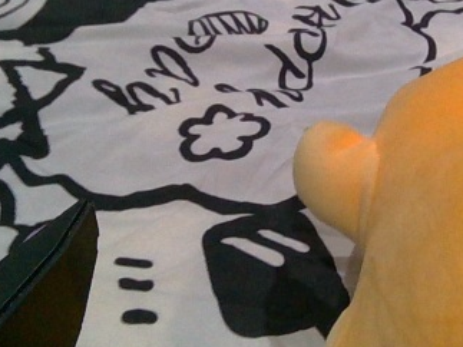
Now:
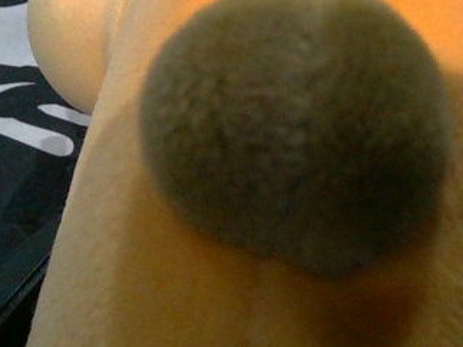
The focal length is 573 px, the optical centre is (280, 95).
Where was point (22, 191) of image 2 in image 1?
[258, 287]
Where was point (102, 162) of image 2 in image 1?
[369, 282]
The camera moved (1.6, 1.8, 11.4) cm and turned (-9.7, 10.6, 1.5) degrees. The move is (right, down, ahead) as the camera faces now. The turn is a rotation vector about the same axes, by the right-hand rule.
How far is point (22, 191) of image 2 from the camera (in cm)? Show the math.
In image 1: (258, 287)
Lens distortion: small
Corrected for the turn = (258, 287) rotated by (9.7, -10.6, -1.5) degrees = (157, 189)
Shift in x = 157 - 22 = 135 px
Pixels from centre = 157 - 280 = -123 px
Depth = (focal length * move right - pixels from centre * move ahead) / shift = (573 * 1.6 - (-123) * 11.4) / 135 = (916.8 - (-1402.2)) / 135 = 2319 / 135 = 17.2 cm
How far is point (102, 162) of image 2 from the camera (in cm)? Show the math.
In image 1: (369, 282)
Lens distortion: small
Corrected for the turn = (369, 282) rotated by (9.7, -10.6, -1.5) degrees = (264, 177)
Shift in x = 264 - 102 = 162 px
Pixels from centre = 264 - 280 = -16 px
Depth = (focal length * move right - pixels from centre * move ahead) / shift = (573 * 1.6 - (-16) * 11.4) / 162 = (916.8 - (-182.4)) / 162 = 1099.2 / 162 = 6.8 cm
